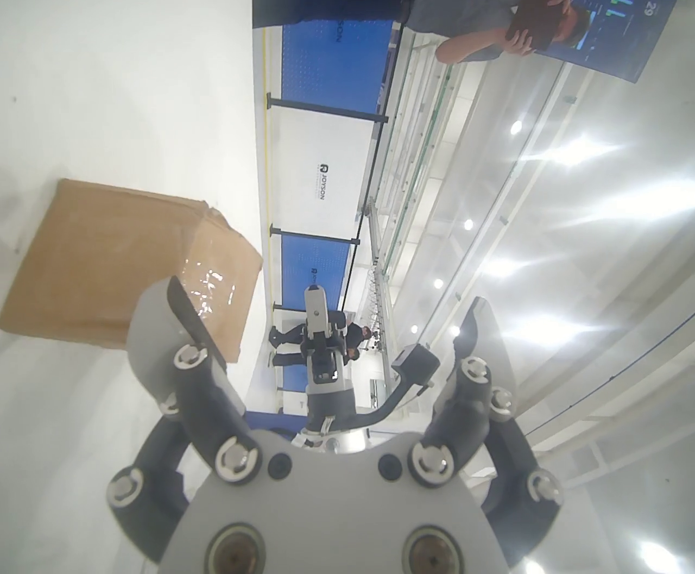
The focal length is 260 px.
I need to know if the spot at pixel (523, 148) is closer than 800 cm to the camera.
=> Yes.
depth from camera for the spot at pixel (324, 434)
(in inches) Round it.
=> 10 in.
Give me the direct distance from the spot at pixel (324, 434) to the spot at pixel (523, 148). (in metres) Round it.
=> 4.87 m.
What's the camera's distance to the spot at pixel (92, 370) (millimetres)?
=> 163 mm.
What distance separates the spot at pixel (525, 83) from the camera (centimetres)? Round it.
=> 353 cm.
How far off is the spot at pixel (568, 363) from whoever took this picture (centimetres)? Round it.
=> 421 cm.
